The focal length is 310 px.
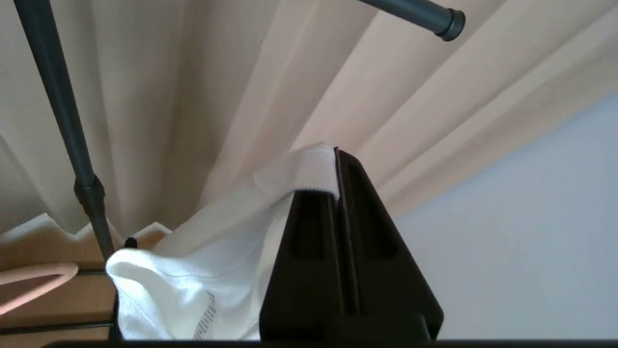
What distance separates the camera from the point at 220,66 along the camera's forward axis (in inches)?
21.27

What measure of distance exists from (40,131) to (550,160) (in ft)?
3.850

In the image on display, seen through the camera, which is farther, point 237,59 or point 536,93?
point 536,93

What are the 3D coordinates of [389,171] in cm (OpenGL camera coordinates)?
(24.8, 0.8, -94.7)

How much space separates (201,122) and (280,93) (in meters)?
0.198

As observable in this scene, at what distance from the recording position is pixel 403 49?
532 millimetres

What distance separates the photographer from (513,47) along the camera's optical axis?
0.547 metres

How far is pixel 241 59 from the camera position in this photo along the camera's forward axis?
0.529m

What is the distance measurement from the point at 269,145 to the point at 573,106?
0.721m

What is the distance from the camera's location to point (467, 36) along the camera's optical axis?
0.520 m

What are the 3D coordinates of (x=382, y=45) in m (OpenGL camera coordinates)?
(0.126, 0.216, -0.523)

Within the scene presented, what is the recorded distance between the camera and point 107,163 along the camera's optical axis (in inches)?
31.07

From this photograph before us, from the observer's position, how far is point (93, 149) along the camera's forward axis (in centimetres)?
72.0

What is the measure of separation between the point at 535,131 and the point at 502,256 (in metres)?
0.347

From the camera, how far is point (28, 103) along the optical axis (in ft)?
1.830

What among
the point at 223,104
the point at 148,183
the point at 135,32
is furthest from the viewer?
the point at 148,183

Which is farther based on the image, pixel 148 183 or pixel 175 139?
pixel 148 183

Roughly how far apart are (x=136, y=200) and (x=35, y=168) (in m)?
0.283

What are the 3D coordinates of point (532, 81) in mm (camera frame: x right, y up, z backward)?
(467, 192, -639)

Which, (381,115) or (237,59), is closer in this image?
(237,59)

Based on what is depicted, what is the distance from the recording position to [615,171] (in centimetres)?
66.6

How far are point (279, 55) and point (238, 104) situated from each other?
0.158 metres

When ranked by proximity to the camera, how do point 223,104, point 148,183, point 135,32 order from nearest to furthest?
1. point 135,32
2. point 223,104
3. point 148,183
